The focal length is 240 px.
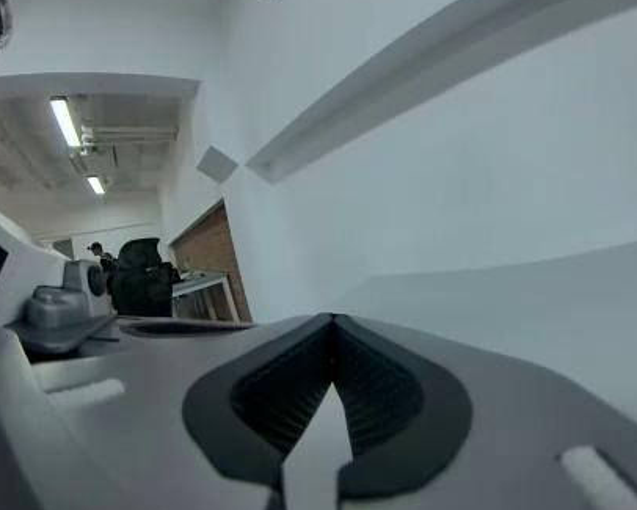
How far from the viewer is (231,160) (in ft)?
4.32

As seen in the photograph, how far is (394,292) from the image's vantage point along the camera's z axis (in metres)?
0.87

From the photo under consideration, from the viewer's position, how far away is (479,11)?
34.2 cm

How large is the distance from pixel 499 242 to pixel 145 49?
6.982 feet

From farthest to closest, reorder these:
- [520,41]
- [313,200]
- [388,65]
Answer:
[313,200] → [388,65] → [520,41]

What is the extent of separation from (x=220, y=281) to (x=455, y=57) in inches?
104.70

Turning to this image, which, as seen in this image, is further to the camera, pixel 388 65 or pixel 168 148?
pixel 168 148

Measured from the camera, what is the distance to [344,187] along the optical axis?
1016 mm

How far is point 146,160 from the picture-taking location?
3.96 m

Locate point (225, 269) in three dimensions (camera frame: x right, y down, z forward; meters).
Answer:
(-1.039, 0.178, 2.629)

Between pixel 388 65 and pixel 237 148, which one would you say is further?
pixel 237 148

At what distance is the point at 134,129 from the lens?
2468 mm

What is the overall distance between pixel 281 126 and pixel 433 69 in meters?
0.69

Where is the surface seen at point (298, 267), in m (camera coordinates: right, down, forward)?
(-0.120, 0.078, 1.475)

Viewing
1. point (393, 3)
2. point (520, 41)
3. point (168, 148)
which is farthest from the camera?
point (168, 148)

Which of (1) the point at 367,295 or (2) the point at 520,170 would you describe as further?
(1) the point at 367,295

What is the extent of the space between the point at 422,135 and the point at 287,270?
1084mm

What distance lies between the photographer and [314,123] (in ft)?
3.20

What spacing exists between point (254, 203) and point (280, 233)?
238mm

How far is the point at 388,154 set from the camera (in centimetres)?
80.2

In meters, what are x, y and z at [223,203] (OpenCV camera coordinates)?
(-0.866, -0.442, 2.054)

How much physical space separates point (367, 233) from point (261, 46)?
3.709 ft

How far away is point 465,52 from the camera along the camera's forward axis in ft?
1.53
